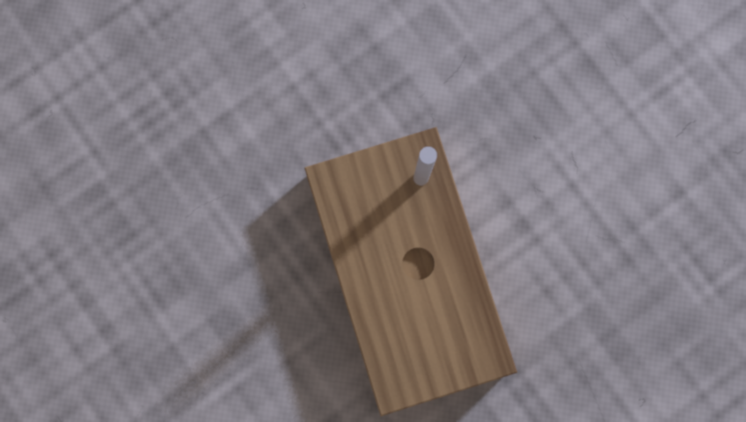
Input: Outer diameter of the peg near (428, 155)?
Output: About 0.5 cm
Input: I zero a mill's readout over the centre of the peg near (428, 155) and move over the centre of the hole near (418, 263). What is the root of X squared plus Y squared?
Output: About 2.8 cm
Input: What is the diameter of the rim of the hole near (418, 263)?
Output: About 1.1 cm
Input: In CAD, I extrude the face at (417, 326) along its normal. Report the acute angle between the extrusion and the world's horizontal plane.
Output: About 90°
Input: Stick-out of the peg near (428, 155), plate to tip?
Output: About 3.9 cm
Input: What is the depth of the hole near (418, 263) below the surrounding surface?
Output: About 0.3 cm
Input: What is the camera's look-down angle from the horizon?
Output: About 83°
